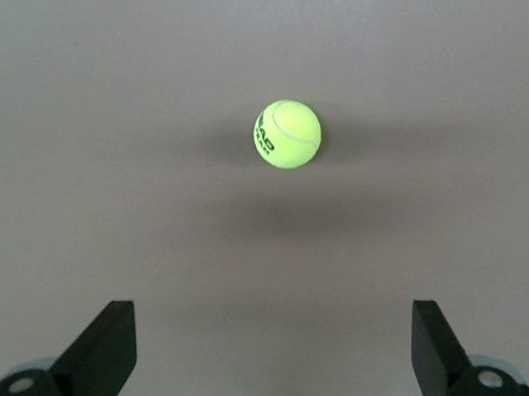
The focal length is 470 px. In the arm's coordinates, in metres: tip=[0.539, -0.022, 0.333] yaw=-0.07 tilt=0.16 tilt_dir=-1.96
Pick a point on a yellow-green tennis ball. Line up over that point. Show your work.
Yellow-green tennis ball: pixel (289, 132)
Spot straight below the gripper: (308, 126)
Error right in the image ≈ -0.017 m
Error up in the image ≈ -0.004 m
Image right, in the arm's axes = (cos(yaw), sin(yaw)) = (cos(-0.07), sin(-0.07)) = (0.998, -0.070)
Image up, in the arm's axes = (-sin(yaw), cos(yaw)) = (0.070, 0.998)
Move = error right × image right + error up × image up = -0.017 × (0.998, -0.070) + (-0.004) × (0.070, 0.998) = (-0.017, -0.003) m
Goal = tip + move = (0.539, -0.022) + (-0.017, -0.003) = (0.522, -0.025) m
Distance to move = √((-0.017)² + (-0.003)²) = 0.017 m
Lined up already (within 0.02 m)? 0.017 < 0.02, so yes
